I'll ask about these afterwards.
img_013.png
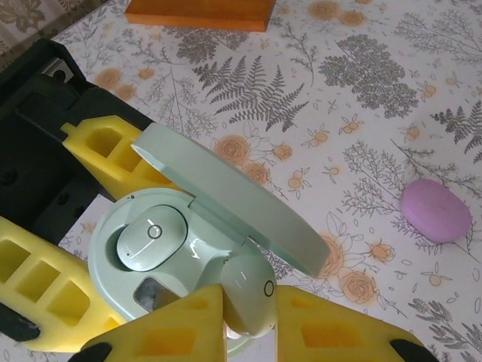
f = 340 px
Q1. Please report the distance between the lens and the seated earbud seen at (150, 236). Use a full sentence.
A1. From where the picture was taken, the seated earbud seen at (150, 236) is about 0.101 m away.

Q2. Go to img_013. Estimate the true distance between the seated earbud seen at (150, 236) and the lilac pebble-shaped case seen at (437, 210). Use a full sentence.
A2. Taking depth into account, the seated earbud seen at (150, 236) and the lilac pebble-shaped case seen at (437, 210) are 0.271 m apart.

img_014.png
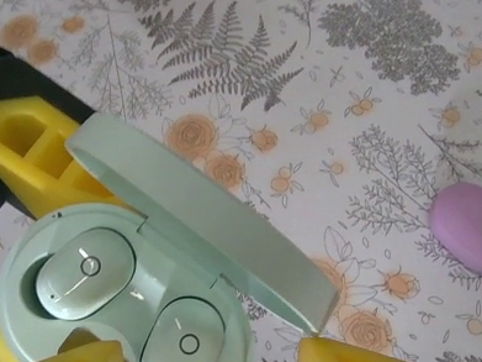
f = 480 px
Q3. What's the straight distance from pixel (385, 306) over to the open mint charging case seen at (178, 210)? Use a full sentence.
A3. The real-world distance between pixel (385, 306) and the open mint charging case seen at (178, 210) is approximately 0.262 m.

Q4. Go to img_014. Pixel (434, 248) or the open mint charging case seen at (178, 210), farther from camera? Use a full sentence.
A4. Seen from the camera, of pixel (434, 248) and the open mint charging case seen at (178, 210) the further one is pixel (434, 248).

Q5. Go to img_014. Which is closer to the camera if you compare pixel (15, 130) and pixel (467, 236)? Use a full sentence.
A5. Between pixel (15, 130) and pixel (467, 236), the one closer to the camera is pixel (15, 130).

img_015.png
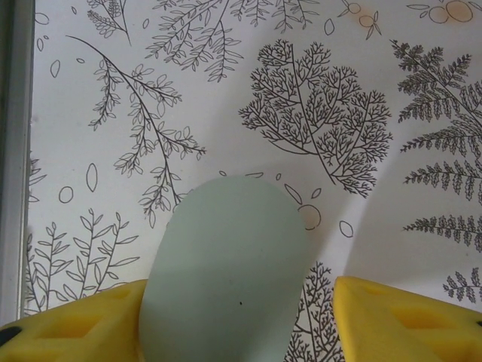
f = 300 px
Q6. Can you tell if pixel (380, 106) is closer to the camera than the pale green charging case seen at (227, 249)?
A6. No

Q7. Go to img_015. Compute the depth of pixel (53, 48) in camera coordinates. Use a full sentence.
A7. Seen from the camera, pixel (53, 48) lies at a depth of 0.131 m.

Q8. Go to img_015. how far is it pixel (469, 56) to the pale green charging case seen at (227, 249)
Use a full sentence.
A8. The actual distance between pixel (469, 56) and the pale green charging case seen at (227, 249) is close to 0.135 m.

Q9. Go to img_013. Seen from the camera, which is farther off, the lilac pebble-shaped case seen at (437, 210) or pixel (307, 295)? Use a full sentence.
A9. Comparing the lilac pebble-shaped case seen at (437, 210) with pixel (307, 295), the object at greater depth is the lilac pebble-shaped case seen at (437, 210).

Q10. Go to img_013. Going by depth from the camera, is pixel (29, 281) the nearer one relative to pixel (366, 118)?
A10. Yes

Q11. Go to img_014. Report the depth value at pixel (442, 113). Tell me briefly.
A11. Looking through the camera, pixel (442, 113) is about 0.365 m away.

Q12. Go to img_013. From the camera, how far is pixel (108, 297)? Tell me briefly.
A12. Pixel (108, 297) lies at roughly 0.099 m from the camera.

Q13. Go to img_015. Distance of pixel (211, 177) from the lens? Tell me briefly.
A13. The distance from the camera to pixel (211, 177) is 0.111 m.

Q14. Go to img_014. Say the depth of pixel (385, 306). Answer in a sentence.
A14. The distance between the camera and pixel (385, 306) comes out to 0.313 m.

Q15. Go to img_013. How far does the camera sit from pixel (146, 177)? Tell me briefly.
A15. The camera is separated from pixel (146, 177) by 0.117 m.

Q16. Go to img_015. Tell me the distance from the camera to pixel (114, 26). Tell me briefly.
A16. From the lens, pixel (114, 26) is about 0.134 m away.

